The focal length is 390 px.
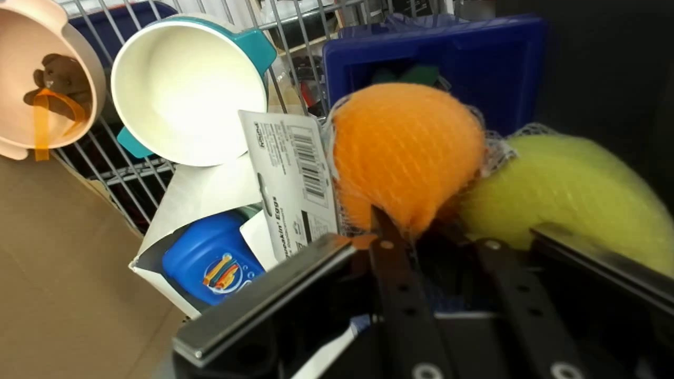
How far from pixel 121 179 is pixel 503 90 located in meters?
0.415

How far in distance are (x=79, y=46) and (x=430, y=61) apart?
0.925 ft

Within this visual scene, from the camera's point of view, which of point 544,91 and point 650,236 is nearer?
point 650,236

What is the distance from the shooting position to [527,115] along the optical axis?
0.248m

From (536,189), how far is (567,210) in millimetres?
12

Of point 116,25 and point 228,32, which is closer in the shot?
point 228,32

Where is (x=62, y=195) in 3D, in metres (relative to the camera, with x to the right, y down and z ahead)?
(-0.291, 0.006, 0.412)

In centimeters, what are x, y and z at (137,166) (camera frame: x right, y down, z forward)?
(-22.9, -2.6, 44.6)

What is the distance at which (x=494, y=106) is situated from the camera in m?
0.254

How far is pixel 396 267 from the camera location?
4.16 inches

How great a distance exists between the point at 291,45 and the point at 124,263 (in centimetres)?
32.2

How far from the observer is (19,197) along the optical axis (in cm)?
36.9

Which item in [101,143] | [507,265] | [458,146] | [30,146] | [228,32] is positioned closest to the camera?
[507,265]

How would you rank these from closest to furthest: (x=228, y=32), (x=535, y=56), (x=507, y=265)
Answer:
(x=507, y=265) → (x=535, y=56) → (x=228, y=32)

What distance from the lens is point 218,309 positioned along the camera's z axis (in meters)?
0.096

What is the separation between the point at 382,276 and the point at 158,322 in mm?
460

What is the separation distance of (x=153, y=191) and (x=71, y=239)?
97 mm

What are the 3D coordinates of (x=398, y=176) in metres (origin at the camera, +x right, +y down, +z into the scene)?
(0.023, -0.005, 0.142)

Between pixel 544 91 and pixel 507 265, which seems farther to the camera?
pixel 544 91

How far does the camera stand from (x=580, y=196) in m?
0.133

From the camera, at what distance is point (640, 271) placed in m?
0.112

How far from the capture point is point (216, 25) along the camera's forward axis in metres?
0.291

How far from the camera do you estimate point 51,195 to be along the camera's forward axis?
0.400 metres
